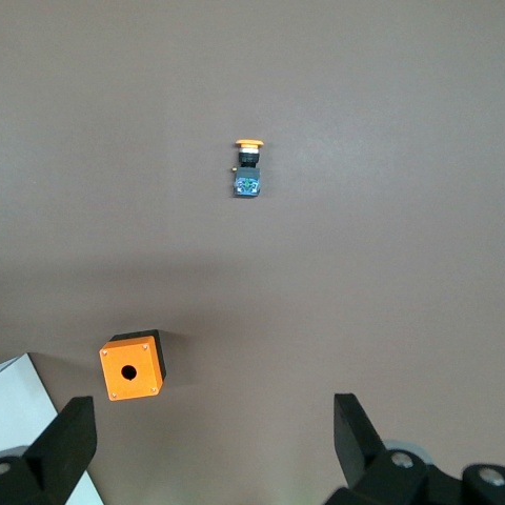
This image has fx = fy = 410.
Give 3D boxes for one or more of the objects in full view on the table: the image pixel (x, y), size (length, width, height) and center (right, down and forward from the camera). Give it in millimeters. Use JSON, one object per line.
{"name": "orange and black box", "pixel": [133, 365], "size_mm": [85, 80, 63], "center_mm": [-171, 160, 595]}

